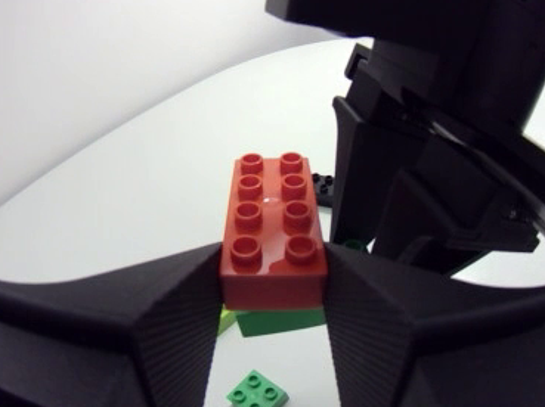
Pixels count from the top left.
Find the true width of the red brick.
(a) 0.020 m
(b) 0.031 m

b

